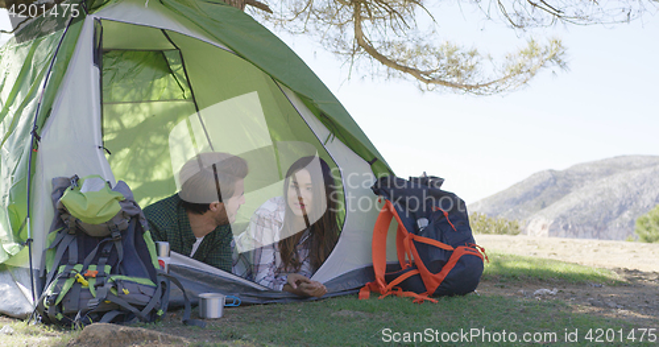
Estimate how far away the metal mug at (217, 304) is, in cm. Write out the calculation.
Edges: (198, 304), (240, 304)
True span ≈ 19.9 cm
Span in the image = 240 − 198 = 42 px
Focal length ≈ 510 px
Depth = focal length × true span ÷ span in the image = 510 × 19.9 ÷ 42 = 241.6 cm
